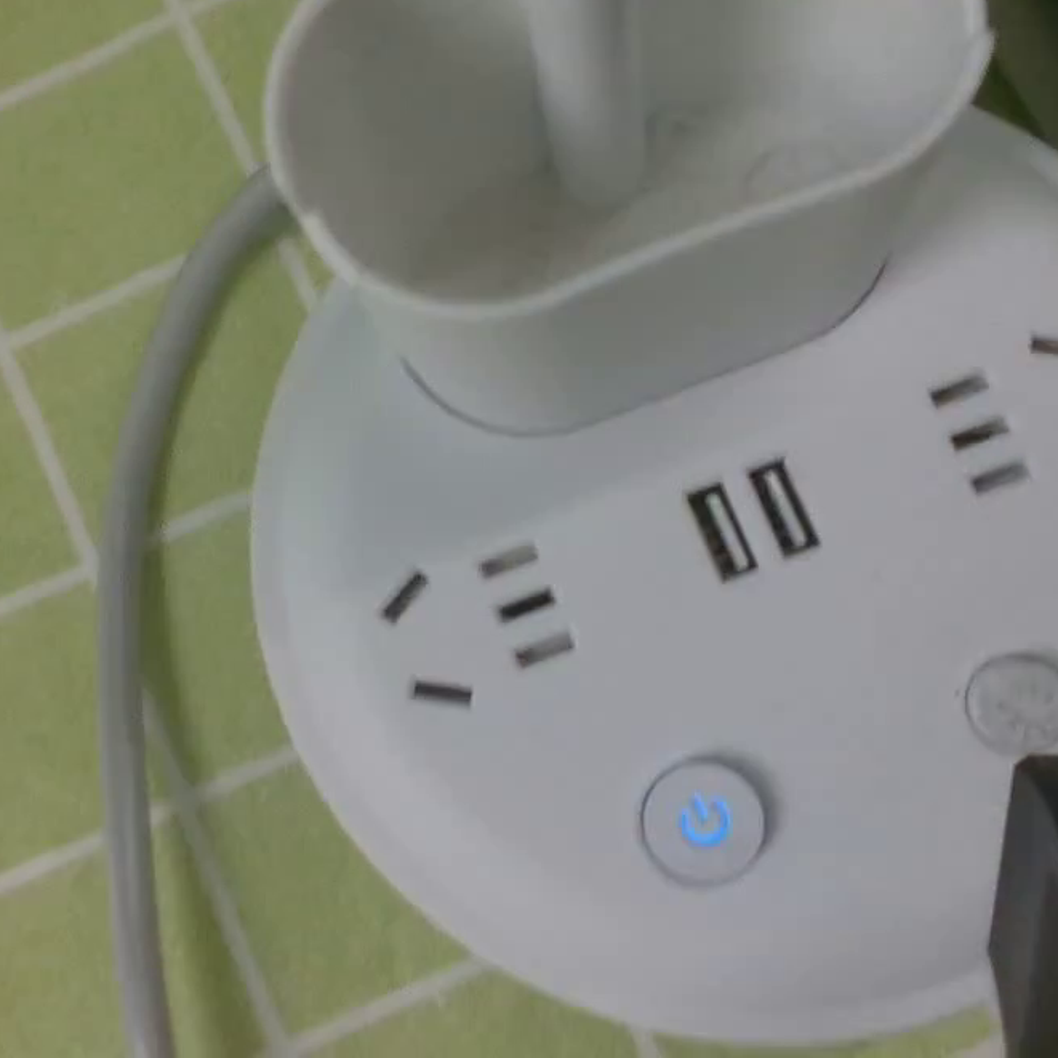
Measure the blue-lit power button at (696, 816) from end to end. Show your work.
Physical size ≈ 1.5 cm
Opposite edges: (658, 778), (746, 866)
Size in pixels = √((746 − 658)² + (866 − 778)²) = 124 px
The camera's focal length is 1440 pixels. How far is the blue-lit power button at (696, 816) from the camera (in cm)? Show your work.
Depth = focal length × physical size ÷ size in pixels = 1440 × 1.5 ÷ 124 = 17.4 cm
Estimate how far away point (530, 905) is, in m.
0.180
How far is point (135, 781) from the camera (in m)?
0.210
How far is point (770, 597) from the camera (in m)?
0.183
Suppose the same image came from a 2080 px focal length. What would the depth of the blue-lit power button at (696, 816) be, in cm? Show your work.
Depth = focal length × physical size ÷ size in pixels = 2080 × 1.5 ÷ 124 = 25.2 cm
